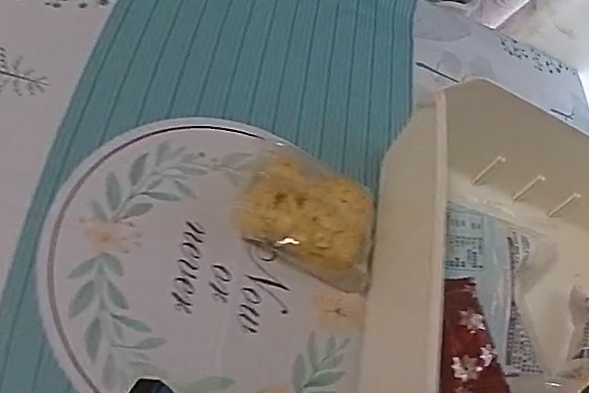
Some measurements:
### Could you check if the small packet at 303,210 is to the left or right of the white basket at 484,148 in this image?
(1) left
(2) right
1

### Is the white basket at 484,148 down or up from the small packet, going by the image?
(1) up
(2) down
1

### Robot gripper fingers open to 5 centimetres: is the small packet narrow enough to fit between them?
(1) Yes
(2) No
2

